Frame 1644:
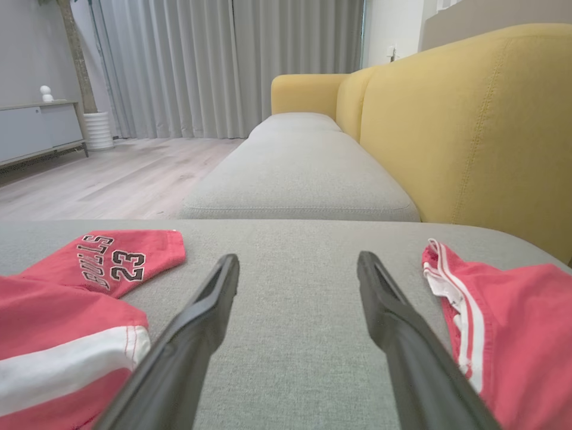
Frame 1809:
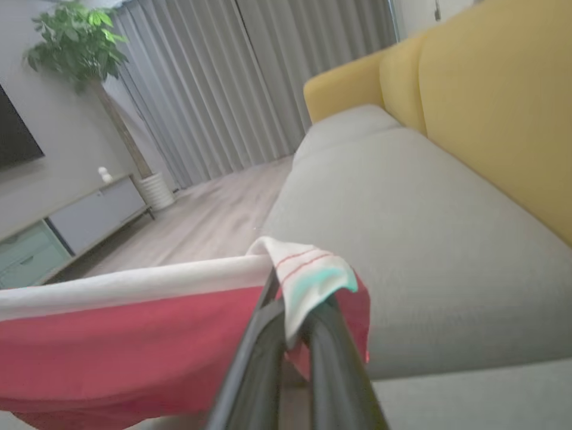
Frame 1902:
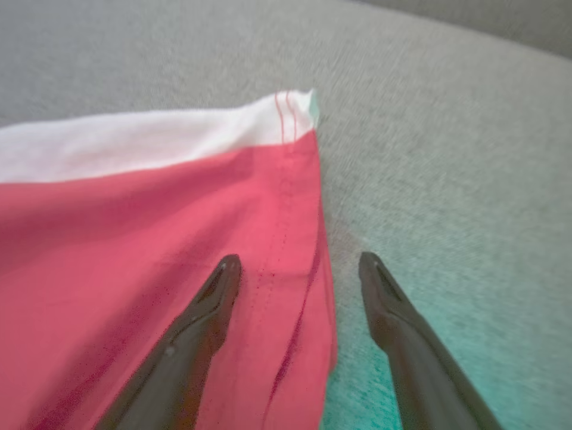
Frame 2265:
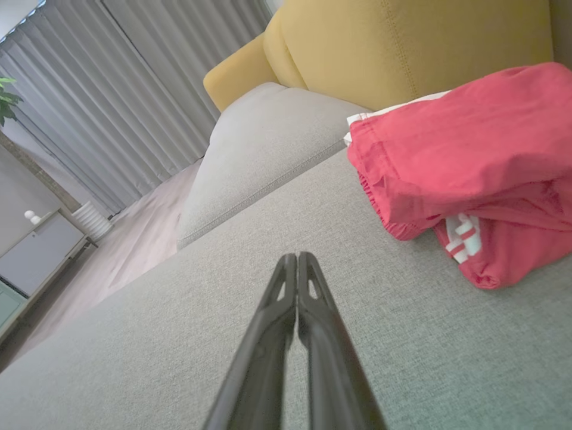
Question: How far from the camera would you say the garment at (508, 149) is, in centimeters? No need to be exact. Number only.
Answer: 15

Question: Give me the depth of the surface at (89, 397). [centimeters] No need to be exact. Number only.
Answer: 27

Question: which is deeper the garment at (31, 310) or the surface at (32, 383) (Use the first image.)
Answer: garment at (31, 310)

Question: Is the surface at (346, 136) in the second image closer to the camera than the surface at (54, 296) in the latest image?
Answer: Yes

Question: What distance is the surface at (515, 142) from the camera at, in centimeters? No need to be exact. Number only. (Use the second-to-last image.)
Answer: 12

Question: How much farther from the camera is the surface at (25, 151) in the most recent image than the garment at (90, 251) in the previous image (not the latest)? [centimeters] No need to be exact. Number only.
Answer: 305

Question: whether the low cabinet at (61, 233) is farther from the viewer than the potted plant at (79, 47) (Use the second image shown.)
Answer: No

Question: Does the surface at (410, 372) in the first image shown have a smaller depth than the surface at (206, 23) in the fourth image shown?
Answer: Yes

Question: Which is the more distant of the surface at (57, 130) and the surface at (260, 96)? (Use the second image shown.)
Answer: surface at (260, 96)

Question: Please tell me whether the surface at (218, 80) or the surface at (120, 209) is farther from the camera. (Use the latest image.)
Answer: surface at (120, 209)

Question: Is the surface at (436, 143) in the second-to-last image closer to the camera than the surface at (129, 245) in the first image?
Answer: Yes

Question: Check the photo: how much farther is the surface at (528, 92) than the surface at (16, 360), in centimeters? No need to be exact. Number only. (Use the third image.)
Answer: 3

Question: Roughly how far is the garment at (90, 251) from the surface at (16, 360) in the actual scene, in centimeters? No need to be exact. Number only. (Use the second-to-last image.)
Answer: 4

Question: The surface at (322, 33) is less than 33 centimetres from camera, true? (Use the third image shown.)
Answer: Yes

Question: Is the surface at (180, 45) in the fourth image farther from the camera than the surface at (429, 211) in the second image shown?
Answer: Yes

